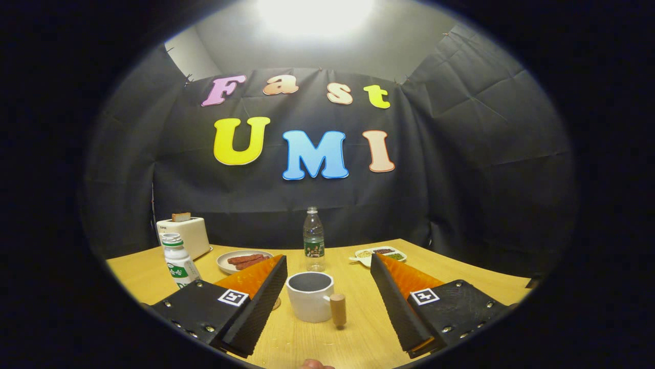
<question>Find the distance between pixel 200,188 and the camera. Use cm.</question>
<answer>67.2</answer>
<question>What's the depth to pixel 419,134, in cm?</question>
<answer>95.8</answer>
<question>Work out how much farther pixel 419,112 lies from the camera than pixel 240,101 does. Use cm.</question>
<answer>16.8</answer>
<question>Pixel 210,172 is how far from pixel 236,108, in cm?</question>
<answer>44.3</answer>
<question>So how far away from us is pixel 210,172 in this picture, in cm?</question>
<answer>69.4</answer>
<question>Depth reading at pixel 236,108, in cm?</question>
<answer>74.1</answer>
